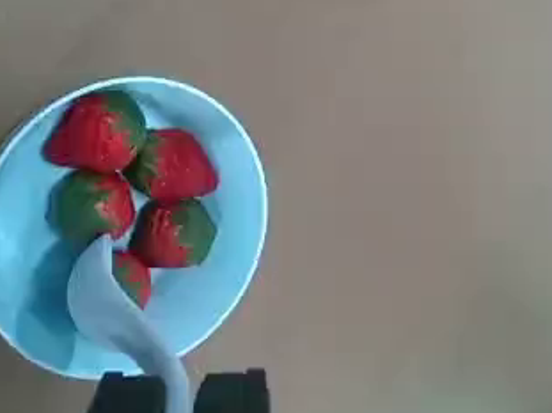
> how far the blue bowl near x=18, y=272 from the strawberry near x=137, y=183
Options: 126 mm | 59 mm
59 mm
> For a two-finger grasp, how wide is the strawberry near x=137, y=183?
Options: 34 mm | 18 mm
34 mm
